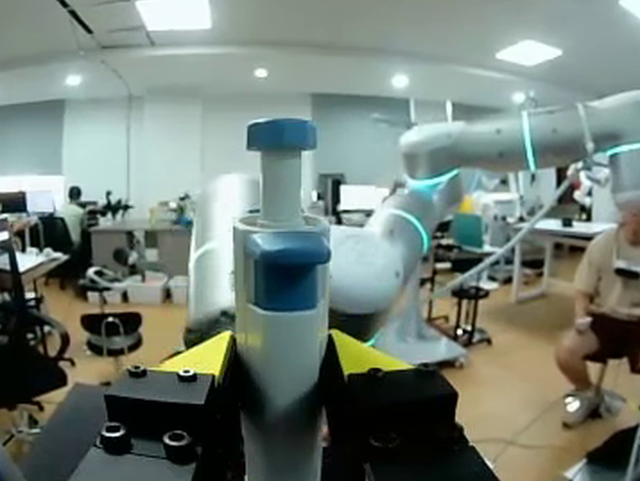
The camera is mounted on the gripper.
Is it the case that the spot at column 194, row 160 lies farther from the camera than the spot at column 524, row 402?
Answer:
yes
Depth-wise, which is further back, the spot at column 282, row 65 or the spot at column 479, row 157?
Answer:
the spot at column 282, row 65
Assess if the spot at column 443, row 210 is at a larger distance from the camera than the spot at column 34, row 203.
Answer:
no
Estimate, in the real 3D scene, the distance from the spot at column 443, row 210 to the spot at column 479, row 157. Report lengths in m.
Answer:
0.11 meters
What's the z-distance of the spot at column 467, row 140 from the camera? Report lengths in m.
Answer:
0.60 meters
